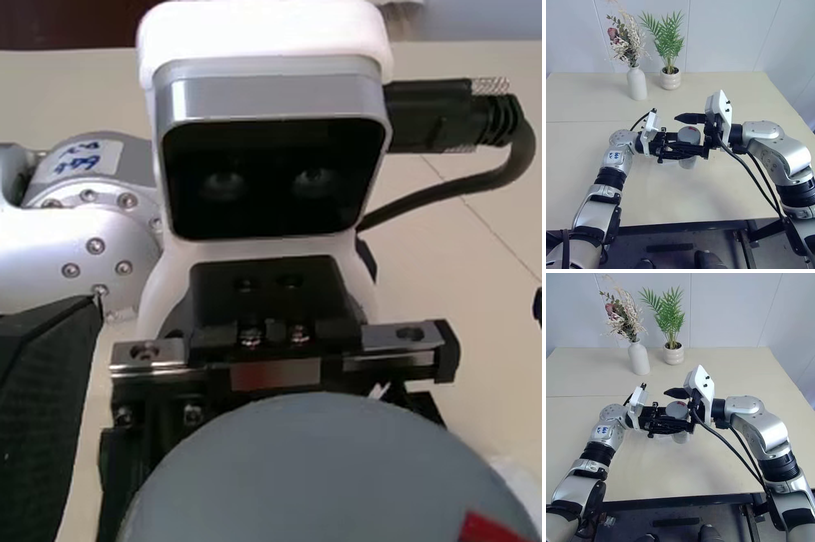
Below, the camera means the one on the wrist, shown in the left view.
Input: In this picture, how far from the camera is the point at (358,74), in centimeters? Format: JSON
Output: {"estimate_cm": 11.7}
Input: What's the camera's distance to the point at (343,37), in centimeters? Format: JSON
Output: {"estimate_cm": 11.8}
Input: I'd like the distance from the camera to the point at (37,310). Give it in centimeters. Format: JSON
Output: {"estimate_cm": 9.1}
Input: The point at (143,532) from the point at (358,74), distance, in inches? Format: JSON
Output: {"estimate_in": 3.4}
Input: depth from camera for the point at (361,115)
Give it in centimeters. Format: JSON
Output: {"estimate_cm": 11.4}
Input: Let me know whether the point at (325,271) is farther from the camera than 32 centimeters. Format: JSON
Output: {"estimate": false}
